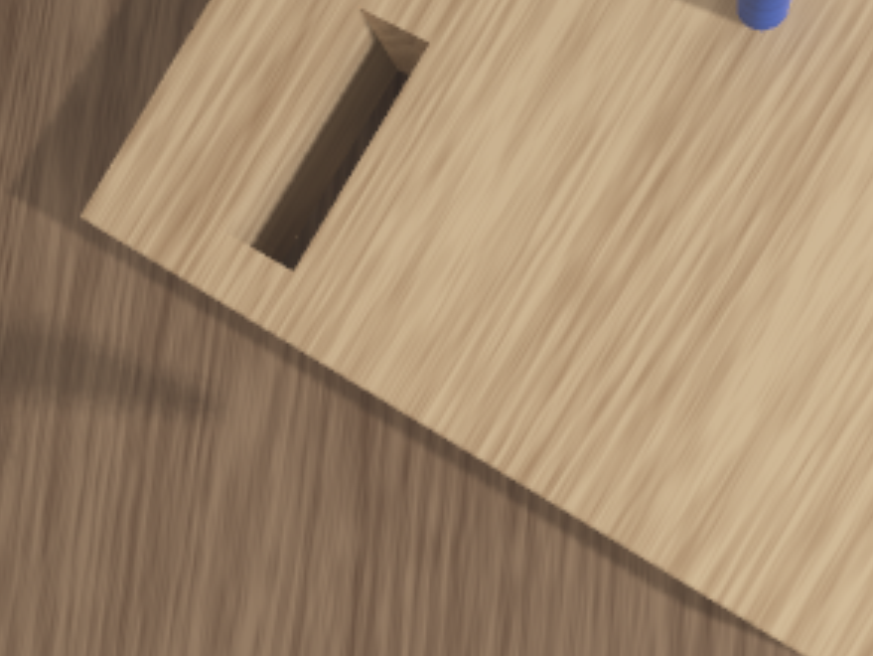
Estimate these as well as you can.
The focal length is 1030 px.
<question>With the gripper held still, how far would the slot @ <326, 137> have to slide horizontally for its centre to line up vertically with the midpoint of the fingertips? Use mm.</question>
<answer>116 mm</answer>
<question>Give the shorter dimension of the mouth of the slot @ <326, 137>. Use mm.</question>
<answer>17 mm</answer>
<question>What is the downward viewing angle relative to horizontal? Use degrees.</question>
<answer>73°</answer>
